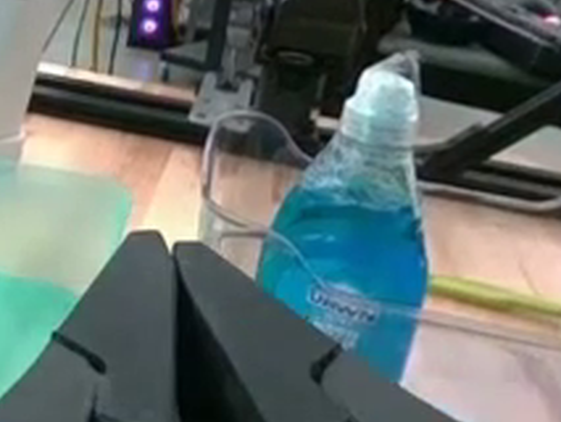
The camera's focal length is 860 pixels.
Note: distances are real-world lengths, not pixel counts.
Going straight from the point at (119, 338) to the point at (32, 381) covers 1 centimeter.
The picture puts the point at (451, 27) at a depth of 107 centimeters.
Measured from the camera, the point at (119, 338) is 8 centimeters away.
Relative to the point at (32, 381), the point at (530, 294) is further back by 57 centimeters.
From the camera's viewpoint, the closer of the point at (391, 106) and the point at (183, 209) is the point at (391, 106).
In this image, the depth of the point at (214, 373) is roughly 8 centimeters.
